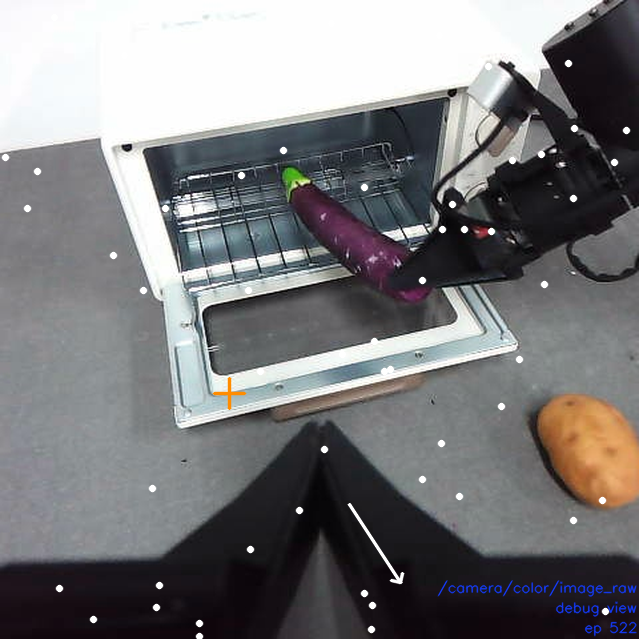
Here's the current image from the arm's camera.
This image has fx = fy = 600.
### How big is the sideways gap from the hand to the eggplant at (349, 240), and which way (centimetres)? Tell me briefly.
Should be 2.4 cm to the right.

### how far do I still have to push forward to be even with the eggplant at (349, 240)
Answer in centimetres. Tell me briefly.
Around 39.3 cm forward.

